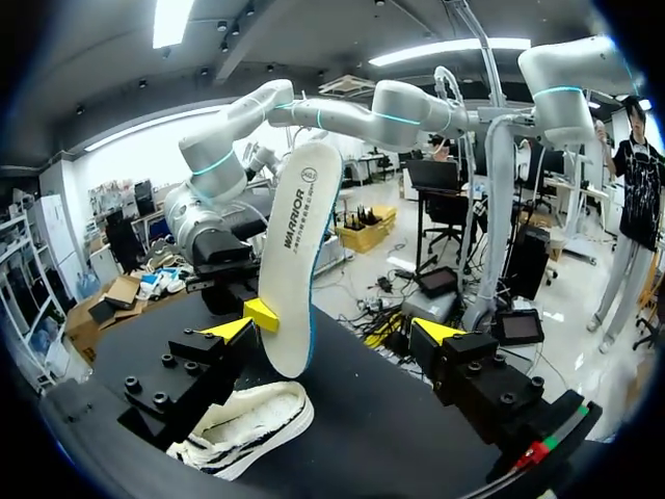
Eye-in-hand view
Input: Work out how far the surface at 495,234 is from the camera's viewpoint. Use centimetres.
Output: 69.8
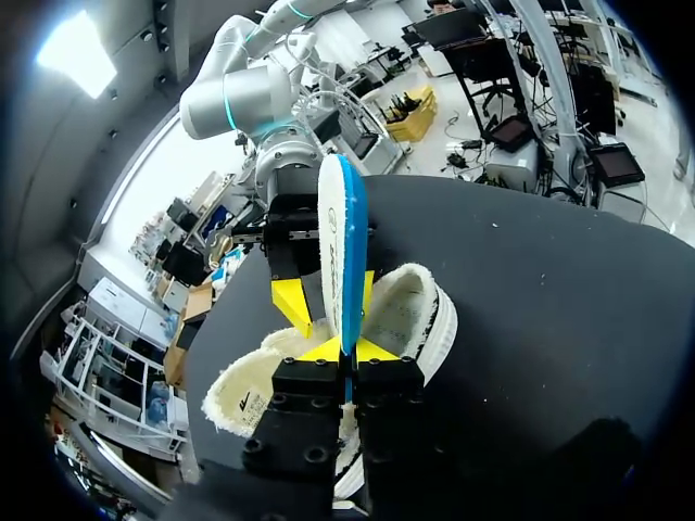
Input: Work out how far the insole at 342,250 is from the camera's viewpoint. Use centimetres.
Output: 8.7
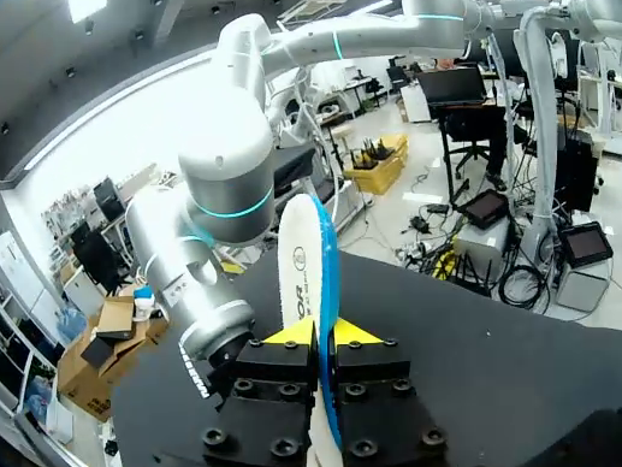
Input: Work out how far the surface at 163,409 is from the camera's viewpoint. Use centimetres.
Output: 33.5
